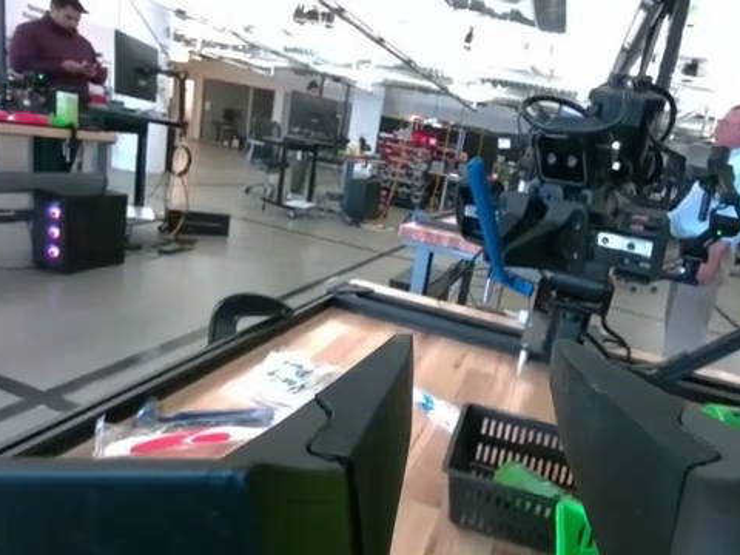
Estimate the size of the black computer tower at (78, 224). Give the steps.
Real span ≈ 44.0 cm
Edge pixels: (78, 270), (79, 193)
Span in pixels = √((79 − 78)² + (270 − 193)²) = 77 px
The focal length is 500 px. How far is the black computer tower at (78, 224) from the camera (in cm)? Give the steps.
Depth = focal length × real span / span in pixels = 500 × 44.0 / 77 = 285.7 cm
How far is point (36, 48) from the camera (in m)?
2.968
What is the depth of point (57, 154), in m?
3.149
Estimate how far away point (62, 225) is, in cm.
272.9
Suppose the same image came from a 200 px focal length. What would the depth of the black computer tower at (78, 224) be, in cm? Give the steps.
Depth = focal length × real span / span in pixels = 200 × 44.0 / 77 = 114.3 cm
